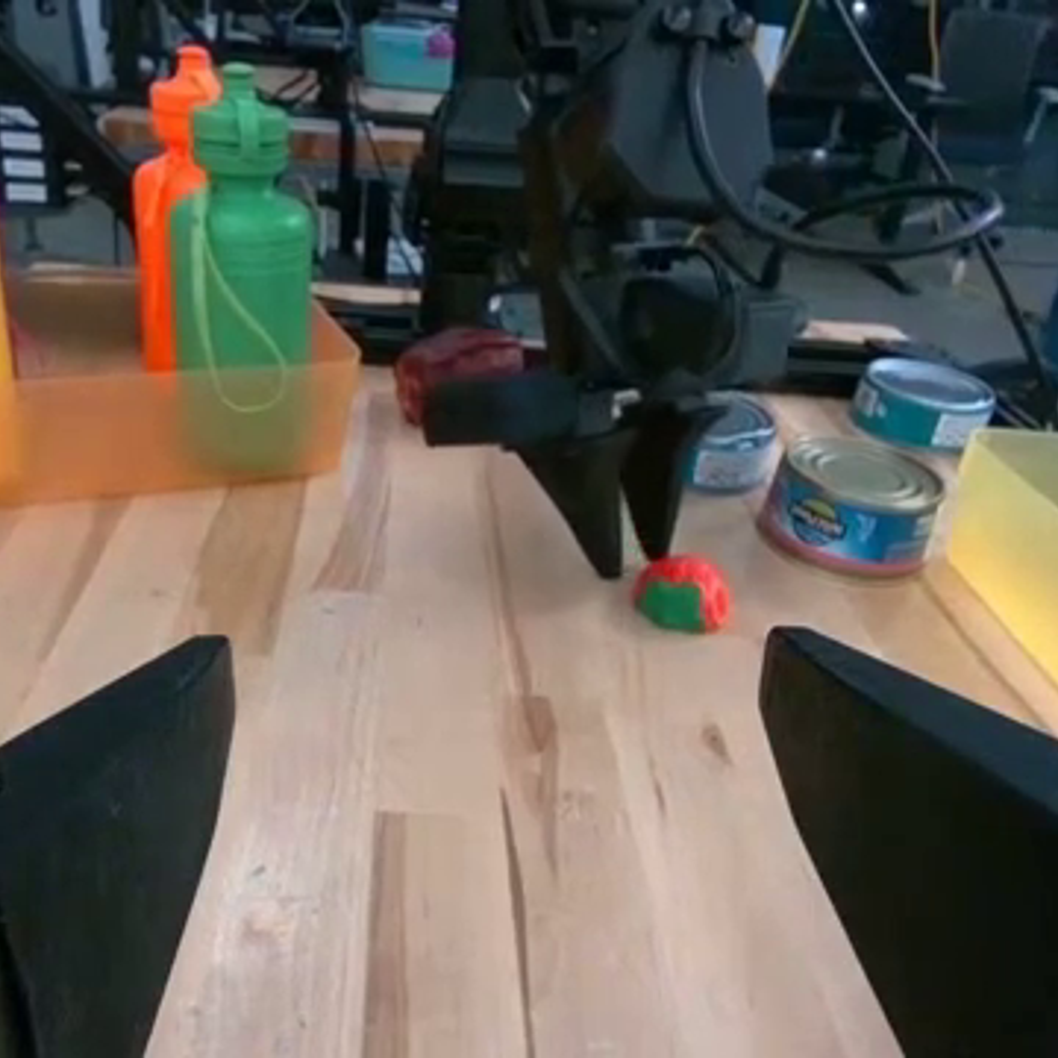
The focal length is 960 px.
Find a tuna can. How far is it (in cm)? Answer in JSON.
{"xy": [733, 465], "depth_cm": 53.7}
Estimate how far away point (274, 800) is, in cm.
32.2
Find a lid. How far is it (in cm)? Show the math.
Location: (242, 130)
Endpoints: (240, 66), (240, 174)
Span in pixels = 174 - 66 = 108 px
Physical span: about 5.3 cm
Distance from the camera = focal length * physical span / span in pixels = 960 * 5.3 / 108 = 47.1 cm
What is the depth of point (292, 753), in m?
0.342
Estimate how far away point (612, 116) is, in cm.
32.5
